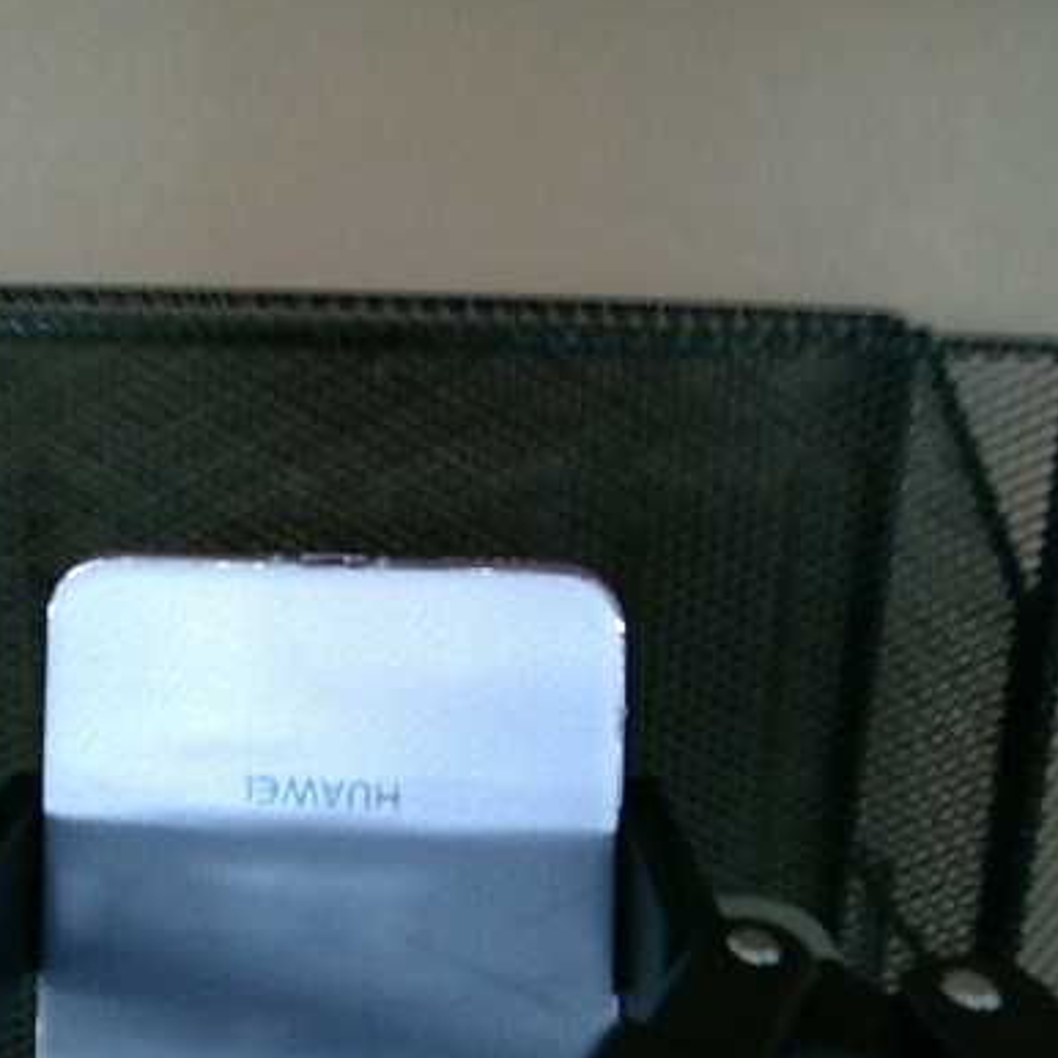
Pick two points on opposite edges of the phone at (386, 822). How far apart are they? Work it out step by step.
Physical span ≈ 7.5 cm
Edge pixels: (45, 818), (617, 826)
Apparent span = √((617 - 45)² + (826 - 818)²) = 572 px
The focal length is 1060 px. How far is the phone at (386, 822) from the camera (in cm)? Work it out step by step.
Distance from the camera = focal length × physical span / apparent span = 1060 × 7.5 / 572 = 13.9 cm
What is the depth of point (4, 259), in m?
0.232
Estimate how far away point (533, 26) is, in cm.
22.9
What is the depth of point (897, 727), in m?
0.249
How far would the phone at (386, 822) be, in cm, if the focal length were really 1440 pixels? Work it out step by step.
Distance from the camera = focal length × physical span / apparent span = 1440 × 7.5 / 572 = 18.9 cm
